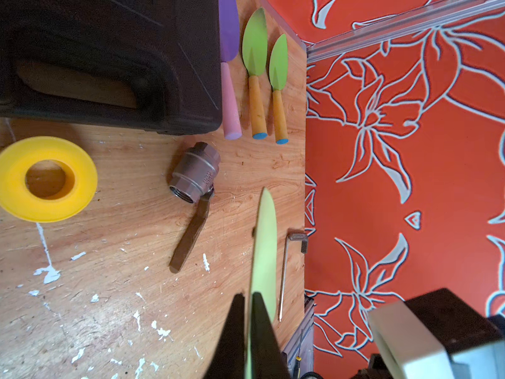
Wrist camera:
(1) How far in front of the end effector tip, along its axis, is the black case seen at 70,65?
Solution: In the gripper's forward direction, the gap from the tips to the black case seen at 70,65 measures 12.1 cm.
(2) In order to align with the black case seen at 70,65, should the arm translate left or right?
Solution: To bring the tool in line with the black case seen at 70,65, nudge it left.
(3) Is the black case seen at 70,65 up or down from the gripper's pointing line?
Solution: In gripper coordinates, the vertical direction toward the black case seen at 70,65 is up.
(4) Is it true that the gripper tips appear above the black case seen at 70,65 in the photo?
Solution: No.
